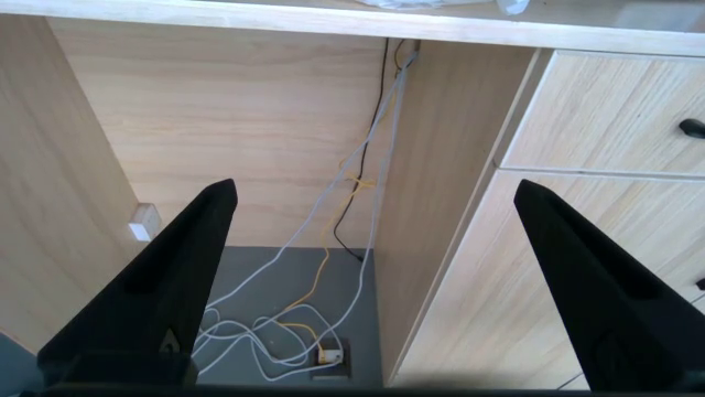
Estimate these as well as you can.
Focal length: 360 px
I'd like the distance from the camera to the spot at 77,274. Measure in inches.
Roughly 34.7 inches from the viewpoint.

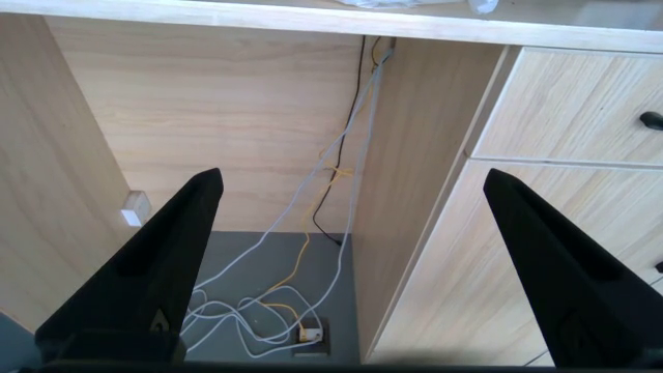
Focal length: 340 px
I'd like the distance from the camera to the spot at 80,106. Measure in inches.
Roughly 34.4 inches from the viewpoint.

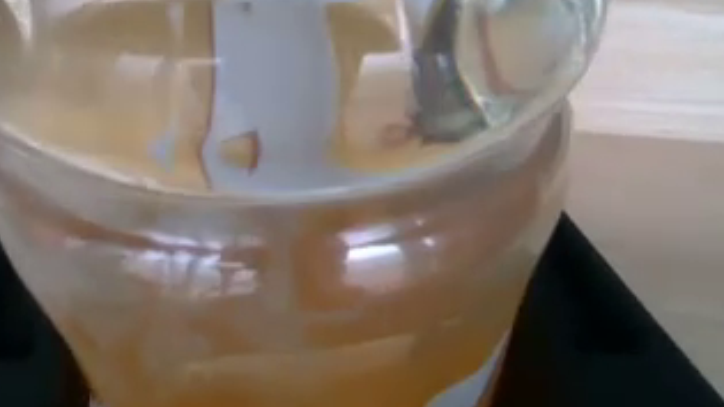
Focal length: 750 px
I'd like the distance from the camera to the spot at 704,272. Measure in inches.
Roughly 13.0 inches from the viewpoint.

